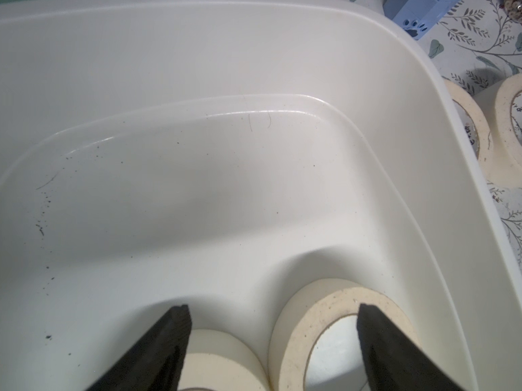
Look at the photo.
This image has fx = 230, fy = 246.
Imagine walking toward the camera from a point far beyond both objects along its line of sight. Which would you reach first, the blue toy at <416, 7> or the cream art tape roll at <328, 300>?
(A) the blue toy
(B) the cream art tape roll
A

Which side should I shove the blue toy at <416, 7> from, left or right, so it slides out of the frame across the more distant side edge?
(A) left
(B) right
B

If this photo were mirrored horizontally, would the cream art tape roll at <328, 300> appear to the left or right of the blue toy at <416, 7>?
(A) right
(B) left
A

Choose false or true: in the wrist camera view, the gripper is to the left of the cream art tape roll at <328, 300>.
(A) true
(B) false
A

Moving the blue toy at <416, 7> and the cream art tape roll at <328, 300> only sideways so that one eclipses the other as seen from the camera, which gets eclipsed, the cream art tape roll at <328, 300> or the blue toy at <416, 7>?
(A) the blue toy
(B) the cream art tape roll
A

